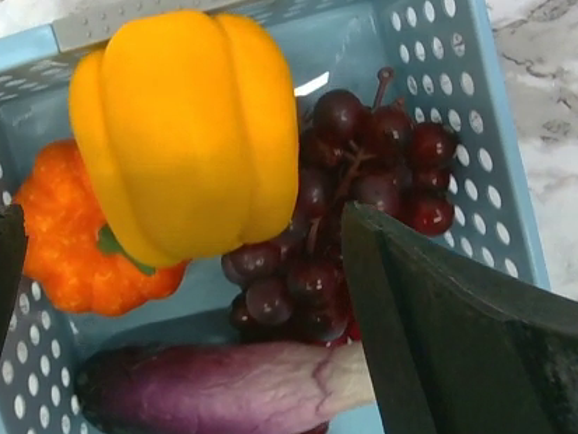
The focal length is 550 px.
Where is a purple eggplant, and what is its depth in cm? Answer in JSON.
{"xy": [151, 395], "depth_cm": 22.5}
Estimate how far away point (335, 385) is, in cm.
18.8
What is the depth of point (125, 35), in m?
0.173
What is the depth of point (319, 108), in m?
0.225
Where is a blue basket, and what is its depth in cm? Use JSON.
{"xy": [419, 31], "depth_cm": 22.7}
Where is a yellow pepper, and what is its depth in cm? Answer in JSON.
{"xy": [182, 107], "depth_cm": 16.7}
